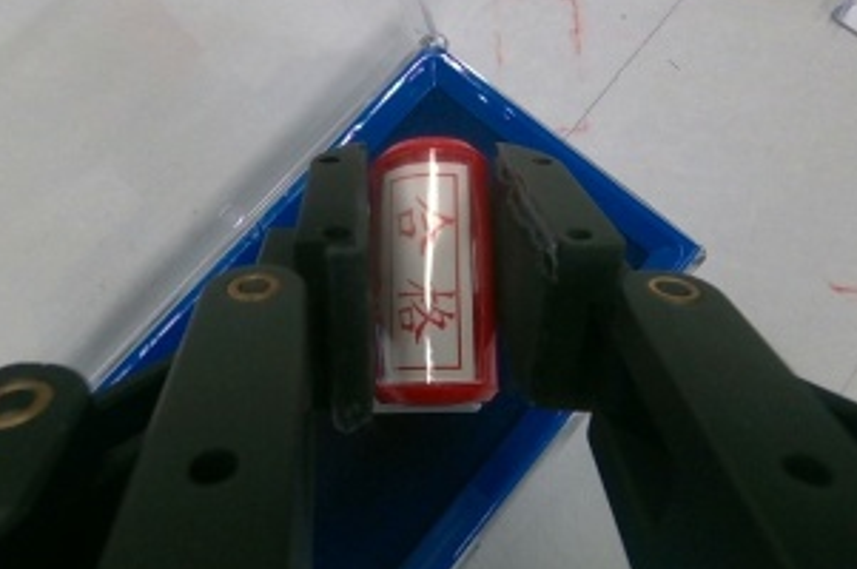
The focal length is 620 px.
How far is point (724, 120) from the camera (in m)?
0.168
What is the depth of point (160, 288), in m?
0.158
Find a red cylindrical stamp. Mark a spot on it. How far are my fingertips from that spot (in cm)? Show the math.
Where the fingertips would meet: pixel (414, 229), depth ≈ 10.8 cm
Red cylindrical stamp: pixel (431, 217), depth ≈ 10.5 cm
Forward = object depth − fingertip depth = 10.5 − 10.8 = -0.3 cm
Right of the fingertips ≈ 0.3 cm
Down from the fingertips ≈ -0.2 cm
Straight-line distance = √(forward² + right² + down²) = √((-0.3)² + 0.3² + (-0.2)²) = 0.5 cm
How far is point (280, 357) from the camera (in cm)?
6.8
